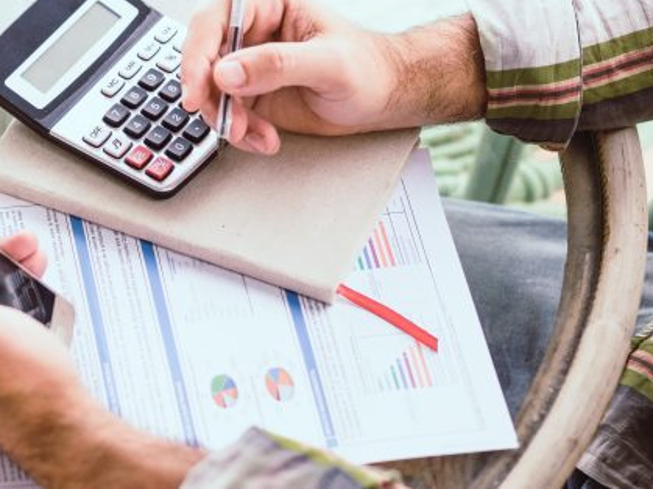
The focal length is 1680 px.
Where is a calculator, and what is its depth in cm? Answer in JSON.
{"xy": [100, 83], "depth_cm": 82.7}
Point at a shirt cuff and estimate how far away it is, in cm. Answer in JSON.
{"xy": [530, 52], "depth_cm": 84.5}
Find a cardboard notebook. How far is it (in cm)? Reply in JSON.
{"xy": [231, 203], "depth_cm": 80.3}
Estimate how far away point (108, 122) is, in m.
0.812
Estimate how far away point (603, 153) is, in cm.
85.9
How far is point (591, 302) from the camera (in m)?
0.813
